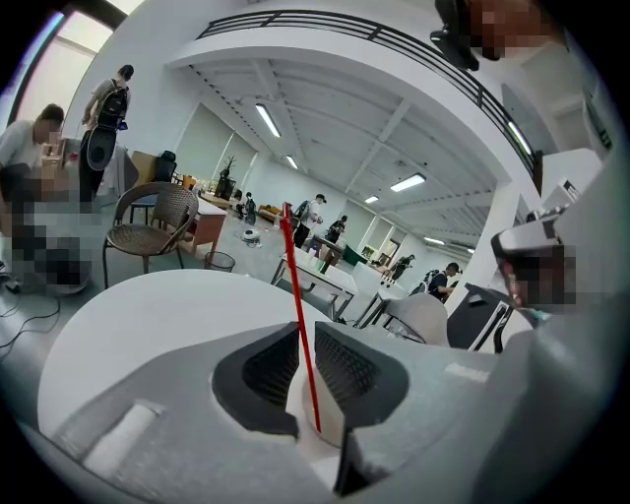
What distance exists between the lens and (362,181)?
4.338m

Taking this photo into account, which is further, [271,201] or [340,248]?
[271,201]

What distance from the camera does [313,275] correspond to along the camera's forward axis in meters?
1.210

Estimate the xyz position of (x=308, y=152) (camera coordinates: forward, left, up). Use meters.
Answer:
(4.112, 0.098, 2.985)

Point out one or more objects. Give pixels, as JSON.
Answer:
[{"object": "star stick", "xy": [296, 296]}, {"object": "cup", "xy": [325, 409]}]

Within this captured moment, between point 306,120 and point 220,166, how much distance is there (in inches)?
127.35

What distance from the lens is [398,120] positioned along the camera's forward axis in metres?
1.329

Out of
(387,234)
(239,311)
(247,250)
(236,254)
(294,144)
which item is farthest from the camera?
(387,234)

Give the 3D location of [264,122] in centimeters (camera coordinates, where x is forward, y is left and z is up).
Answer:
(321.3, 129.0, 343.2)

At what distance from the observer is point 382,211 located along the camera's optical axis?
447.2 centimetres

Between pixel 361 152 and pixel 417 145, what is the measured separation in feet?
4.463

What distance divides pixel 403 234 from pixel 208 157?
651.9cm

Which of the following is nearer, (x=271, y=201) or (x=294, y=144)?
(x=294, y=144)

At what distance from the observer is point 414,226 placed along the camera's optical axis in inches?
171.19

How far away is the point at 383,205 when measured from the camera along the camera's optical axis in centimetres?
443.4

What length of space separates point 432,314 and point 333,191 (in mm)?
4541

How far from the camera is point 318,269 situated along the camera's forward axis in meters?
1.239

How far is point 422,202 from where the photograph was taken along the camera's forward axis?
3301 mm
